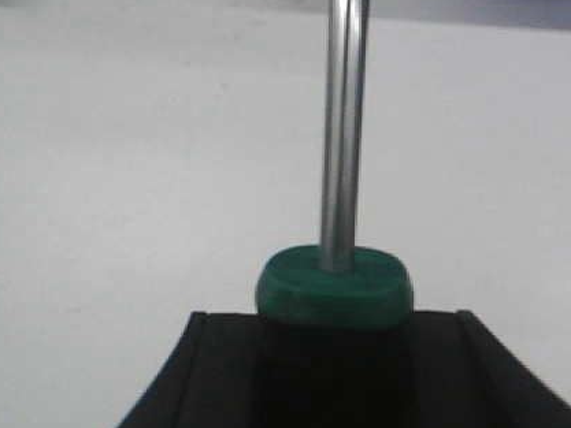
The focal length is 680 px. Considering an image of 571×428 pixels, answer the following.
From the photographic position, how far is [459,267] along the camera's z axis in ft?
1.674

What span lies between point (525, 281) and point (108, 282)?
1.032 ft

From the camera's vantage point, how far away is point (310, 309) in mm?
106

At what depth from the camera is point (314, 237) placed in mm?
541

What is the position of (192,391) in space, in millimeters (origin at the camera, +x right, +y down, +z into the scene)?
(-13, 24, 96)

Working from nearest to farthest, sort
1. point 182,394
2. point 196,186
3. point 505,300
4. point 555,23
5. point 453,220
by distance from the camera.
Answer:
1. point 182,394
2. point 505,300
3. point 453,220
4. point 196,186
5. point 555,23

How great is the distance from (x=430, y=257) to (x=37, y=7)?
0.502 m

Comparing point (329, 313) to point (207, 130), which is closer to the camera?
point (329, 313)

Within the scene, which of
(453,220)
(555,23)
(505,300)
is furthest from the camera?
(555,23)

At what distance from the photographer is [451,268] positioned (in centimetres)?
51.1

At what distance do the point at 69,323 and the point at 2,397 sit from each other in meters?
0.064

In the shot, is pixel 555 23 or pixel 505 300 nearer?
pixel 505 300

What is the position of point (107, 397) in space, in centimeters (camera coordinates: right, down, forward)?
(-12.2, 12.6, 48.7)

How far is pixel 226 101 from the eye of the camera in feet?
2.075

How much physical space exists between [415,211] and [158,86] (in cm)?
27.7

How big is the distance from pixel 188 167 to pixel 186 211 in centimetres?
4.6

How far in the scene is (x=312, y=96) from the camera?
62.4 centimetres

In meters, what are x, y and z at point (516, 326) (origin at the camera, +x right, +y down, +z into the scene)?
(0.164, 0.080, 0.480)

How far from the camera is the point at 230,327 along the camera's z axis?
0.113 m

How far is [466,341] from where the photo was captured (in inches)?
3.95

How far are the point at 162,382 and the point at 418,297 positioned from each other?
1.384ft

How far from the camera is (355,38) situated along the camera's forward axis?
109mm

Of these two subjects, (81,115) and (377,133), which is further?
(81,115)
